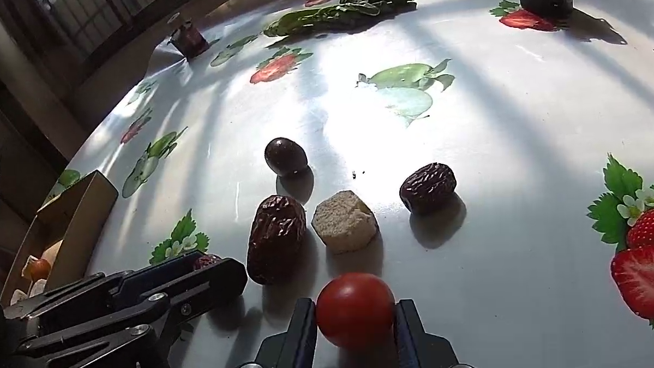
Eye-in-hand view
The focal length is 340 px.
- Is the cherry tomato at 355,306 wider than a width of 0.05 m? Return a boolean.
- false
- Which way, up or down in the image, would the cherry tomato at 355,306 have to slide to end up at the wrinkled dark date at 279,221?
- up
